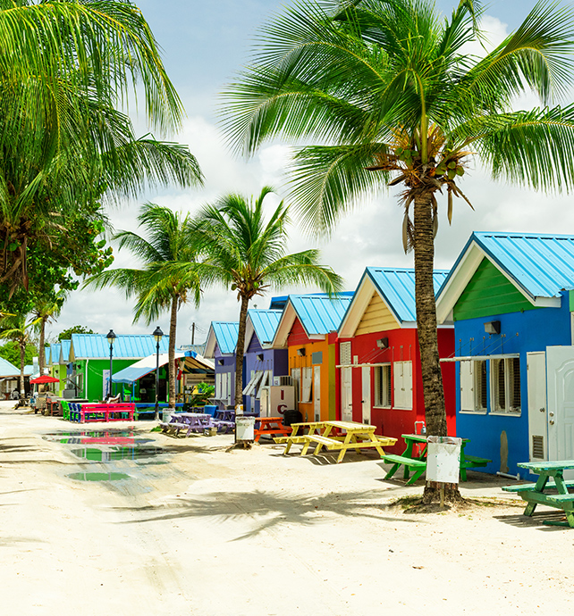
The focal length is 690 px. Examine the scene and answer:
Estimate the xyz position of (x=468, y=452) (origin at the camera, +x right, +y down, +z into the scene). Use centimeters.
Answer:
(369, 294, 1398)

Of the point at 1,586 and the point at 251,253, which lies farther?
the point at 251,253

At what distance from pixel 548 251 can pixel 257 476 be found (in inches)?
281

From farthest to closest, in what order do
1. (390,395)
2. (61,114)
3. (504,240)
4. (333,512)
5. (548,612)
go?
(390,395), (504,240), (333,512), (61,114), (548,612)

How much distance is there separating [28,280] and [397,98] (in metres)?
9.63

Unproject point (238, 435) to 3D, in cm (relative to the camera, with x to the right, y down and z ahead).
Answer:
(-133, 347, 1867)

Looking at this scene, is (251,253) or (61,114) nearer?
(61,114)

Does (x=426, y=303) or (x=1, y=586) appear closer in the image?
(x=1, y=586)

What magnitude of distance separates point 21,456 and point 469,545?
12.6 m

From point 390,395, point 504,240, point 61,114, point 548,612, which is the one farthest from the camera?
point 390,395

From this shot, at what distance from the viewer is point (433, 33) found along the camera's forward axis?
9883mm

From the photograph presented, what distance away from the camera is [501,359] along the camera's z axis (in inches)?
513

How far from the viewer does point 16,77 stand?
19.4 ft

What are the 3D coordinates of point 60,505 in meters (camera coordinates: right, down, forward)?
(-3.31, 2.89, 10.02)

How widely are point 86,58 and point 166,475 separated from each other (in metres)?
9.40

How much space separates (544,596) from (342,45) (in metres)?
7.35

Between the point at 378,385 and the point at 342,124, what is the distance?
9.34 meters

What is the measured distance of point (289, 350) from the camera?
81.7ft

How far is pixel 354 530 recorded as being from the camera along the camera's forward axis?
8.41 m

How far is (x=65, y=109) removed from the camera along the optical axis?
7.82m

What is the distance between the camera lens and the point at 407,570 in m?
6.49

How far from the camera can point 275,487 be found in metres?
12.0

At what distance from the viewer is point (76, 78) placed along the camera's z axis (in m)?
7.41
